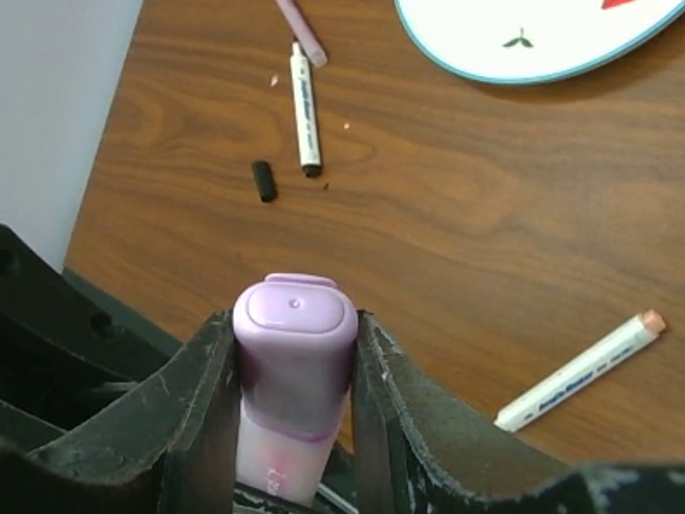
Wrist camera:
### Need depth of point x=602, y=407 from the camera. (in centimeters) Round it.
Looks like 33 centimeters.

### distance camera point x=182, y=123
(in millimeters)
Approximately 578 millimeters.

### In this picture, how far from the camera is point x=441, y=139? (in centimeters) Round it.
41 centimeters, roughly.

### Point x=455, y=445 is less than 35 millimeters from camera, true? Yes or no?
no

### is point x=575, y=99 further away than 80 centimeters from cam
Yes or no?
no

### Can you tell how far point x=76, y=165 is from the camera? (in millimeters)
It's about 682 millimeters away.

